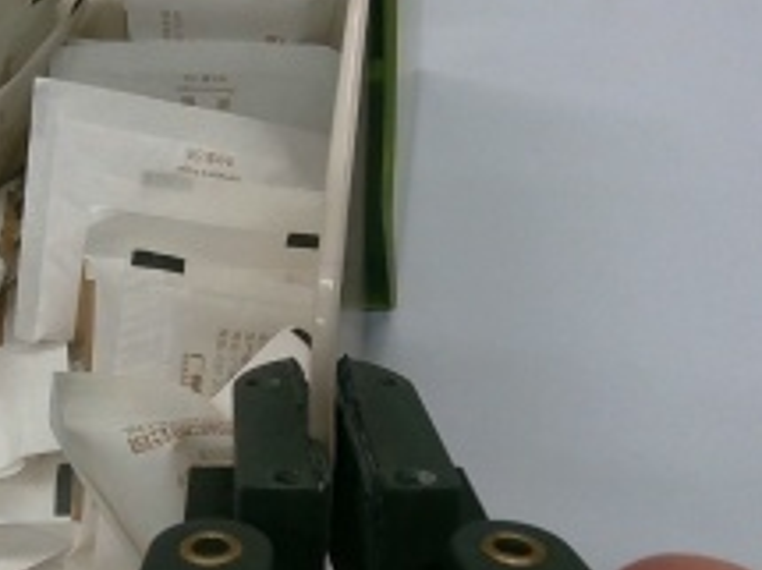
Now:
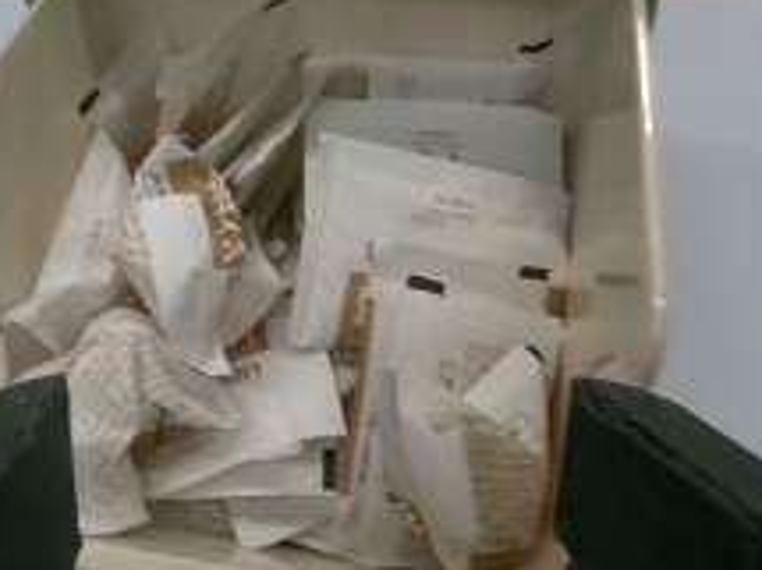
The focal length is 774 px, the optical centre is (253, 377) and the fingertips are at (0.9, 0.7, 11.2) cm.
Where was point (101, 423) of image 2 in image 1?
out of view
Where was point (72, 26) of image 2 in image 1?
out of view
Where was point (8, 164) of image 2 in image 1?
out of view
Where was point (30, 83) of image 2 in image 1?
out of view
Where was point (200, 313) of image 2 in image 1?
out of view
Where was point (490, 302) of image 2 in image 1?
[252, 278]
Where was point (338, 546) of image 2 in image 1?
out of view
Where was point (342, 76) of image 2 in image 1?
[103, 13]
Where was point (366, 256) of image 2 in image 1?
[88, 228]
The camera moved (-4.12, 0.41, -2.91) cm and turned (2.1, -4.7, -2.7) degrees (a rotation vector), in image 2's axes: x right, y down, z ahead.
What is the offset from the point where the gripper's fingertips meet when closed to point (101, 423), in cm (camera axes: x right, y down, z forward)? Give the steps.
Match in image 1: out of view, so can't triangulate
Depth ≈ 16.4 cm
Right of the camera = (x - centre x) * depth / focal length = (101 - 253) * 16.4 / 774 = -3.2 cm
Down from the camera = (y - centre y) * depth / focal length = (423 - 377) * 16.4 / 774 = 1.0 cm
Offset = (right, down, depth) - fingertips = (-3.2, 1.0, 16.4) - (0.9, 0.7, 11.2) = (-4.1, 0.3, 5.2) cm
Is that point where the fingertips would close? no
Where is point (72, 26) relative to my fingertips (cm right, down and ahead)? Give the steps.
Match in image 1: out of view, so can't triangulate
Depth ≈ 19.4 cm
Right of the camera = (x - centre x) * depth / focal length = (72 - 253) * 19.4 / 774 = -4.5 cm
Down from the camera = (y - centre y) * depth / focal length = (26 - 377) * 19.4 / 774 = -8.8 cm
Offset = (right, down, depth) - fingertips = (-4.5, -8.8, 19.4) - (0.9, 0.7, 11.2) = (-5.4, -9.5, 8.2) cm
Is that point where the fingertips would close? no
